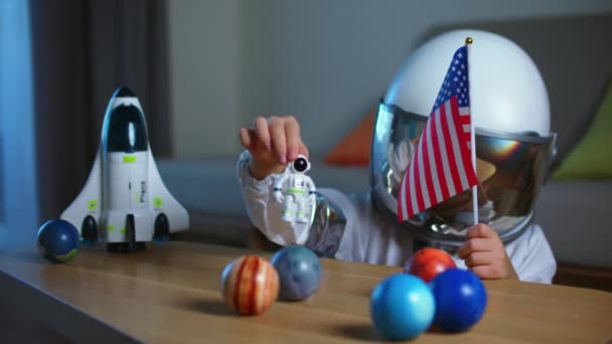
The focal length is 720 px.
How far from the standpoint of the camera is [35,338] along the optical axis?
0.99 metres

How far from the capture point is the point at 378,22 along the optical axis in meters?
3.15

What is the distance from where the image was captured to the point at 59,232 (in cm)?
100

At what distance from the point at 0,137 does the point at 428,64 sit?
1.99 metres

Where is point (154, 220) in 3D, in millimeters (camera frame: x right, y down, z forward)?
(-238, 77, 1135)

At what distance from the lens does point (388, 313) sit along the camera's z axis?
0.62 meters

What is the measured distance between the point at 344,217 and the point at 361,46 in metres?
2.11

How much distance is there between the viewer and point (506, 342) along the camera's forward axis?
64 cm

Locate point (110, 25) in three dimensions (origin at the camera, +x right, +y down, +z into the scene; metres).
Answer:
(-0.77, -0.57, 2.82)

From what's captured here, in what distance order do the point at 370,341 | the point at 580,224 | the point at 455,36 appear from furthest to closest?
the point at 580,224, the point at 455,36, the point at 370,341

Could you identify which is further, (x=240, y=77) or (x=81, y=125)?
(x=240, y=77)

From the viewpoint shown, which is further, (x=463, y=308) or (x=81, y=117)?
(x=81, y=117)

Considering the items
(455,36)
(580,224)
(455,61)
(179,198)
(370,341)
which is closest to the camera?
(370,341)

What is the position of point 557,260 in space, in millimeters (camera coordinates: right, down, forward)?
(653, 229, 1877)

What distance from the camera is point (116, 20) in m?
2.86

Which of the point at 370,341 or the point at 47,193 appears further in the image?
the point at 47,193

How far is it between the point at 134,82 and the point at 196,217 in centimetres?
74

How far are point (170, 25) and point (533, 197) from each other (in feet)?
7.77

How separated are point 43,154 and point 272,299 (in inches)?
87.4

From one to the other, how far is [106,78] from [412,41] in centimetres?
127

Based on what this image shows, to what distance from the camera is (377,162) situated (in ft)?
4.16

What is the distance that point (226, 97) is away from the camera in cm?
362

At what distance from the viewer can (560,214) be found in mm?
1868
